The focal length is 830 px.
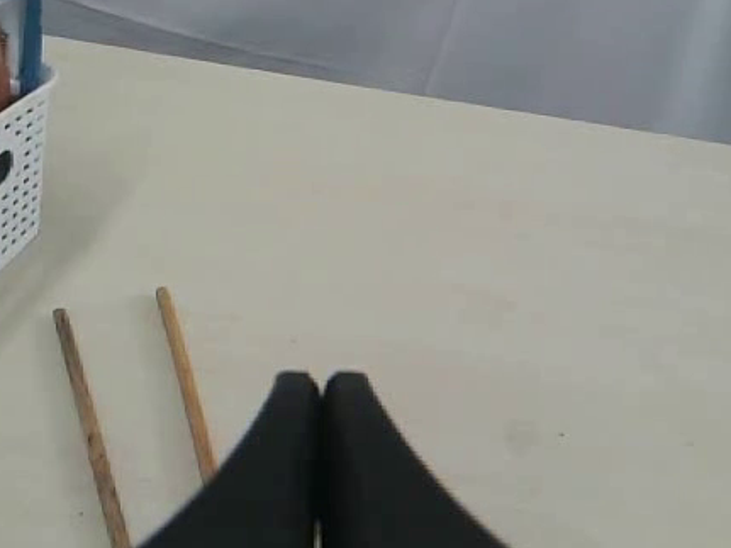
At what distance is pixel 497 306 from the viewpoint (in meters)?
0.48

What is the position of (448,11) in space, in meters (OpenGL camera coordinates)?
(0.100, 0.318, -1.006)

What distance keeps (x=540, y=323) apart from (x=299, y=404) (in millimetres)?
381

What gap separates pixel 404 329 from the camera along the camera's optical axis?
17.39 inches

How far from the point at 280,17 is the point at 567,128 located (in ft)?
1.55

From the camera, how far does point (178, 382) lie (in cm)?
37.9

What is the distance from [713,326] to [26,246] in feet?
1.27

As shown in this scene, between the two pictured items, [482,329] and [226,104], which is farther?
[226,104]

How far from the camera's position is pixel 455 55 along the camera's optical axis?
1037mm

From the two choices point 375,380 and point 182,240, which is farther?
point 182,240

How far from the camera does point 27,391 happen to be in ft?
1.17

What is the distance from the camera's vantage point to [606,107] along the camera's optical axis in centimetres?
105.8

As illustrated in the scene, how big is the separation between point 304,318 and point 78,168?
7.27 inches

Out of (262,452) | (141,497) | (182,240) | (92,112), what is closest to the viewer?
(262,452)

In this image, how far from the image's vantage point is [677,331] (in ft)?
1.61

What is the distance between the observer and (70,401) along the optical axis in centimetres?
35.7

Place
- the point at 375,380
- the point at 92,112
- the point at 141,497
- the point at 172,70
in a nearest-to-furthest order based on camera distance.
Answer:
1. the point at 141,497
2. the point at 375,380
3. the point at 92,112
4. the point at 172,70

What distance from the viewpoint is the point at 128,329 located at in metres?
0.40

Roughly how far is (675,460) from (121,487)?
0.25 metres

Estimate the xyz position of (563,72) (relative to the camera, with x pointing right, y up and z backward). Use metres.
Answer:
(0.242, 0.247, -1.036)

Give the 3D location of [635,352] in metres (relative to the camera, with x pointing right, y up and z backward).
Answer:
(0.144, -0.041, -0.467)

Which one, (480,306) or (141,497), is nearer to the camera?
(141,497)

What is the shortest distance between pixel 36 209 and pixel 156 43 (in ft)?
2.22
